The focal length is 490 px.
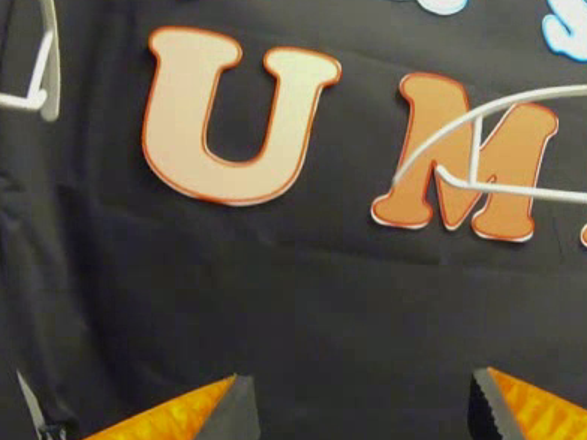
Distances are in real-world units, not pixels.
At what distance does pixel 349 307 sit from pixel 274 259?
161 mm

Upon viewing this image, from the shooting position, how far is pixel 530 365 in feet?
2.707

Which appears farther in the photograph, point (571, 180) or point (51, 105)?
point (571, 180)

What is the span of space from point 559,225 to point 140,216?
74.5 cm

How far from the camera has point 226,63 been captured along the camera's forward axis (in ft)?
2.463

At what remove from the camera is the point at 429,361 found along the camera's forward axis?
83.6 cm

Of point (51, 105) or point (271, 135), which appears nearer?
point (51, 105)

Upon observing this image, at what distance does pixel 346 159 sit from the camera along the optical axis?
0.783 m

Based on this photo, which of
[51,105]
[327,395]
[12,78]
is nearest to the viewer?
[51,105]

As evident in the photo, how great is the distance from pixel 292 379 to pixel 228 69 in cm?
63.0

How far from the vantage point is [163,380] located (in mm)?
858

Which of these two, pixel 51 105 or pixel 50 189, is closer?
pixel 51 105

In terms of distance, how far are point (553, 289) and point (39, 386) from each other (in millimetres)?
1011

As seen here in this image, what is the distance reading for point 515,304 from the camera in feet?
2.653

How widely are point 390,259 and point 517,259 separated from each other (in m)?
0.236

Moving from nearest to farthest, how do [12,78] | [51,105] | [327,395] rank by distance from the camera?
[51,105] → [12,78] → [327,395]

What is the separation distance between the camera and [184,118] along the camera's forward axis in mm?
762

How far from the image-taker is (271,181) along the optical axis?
0.780 m

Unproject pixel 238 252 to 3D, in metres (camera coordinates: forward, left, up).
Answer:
(0.802, 0.093, -0.062)

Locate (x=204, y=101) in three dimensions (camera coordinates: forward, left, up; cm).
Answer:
(75.8, 15.1, 21.8)

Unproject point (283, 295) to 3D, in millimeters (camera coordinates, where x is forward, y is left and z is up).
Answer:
(815, 19, -148)

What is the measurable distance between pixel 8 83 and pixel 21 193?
8.48 inches

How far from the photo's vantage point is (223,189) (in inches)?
30.69
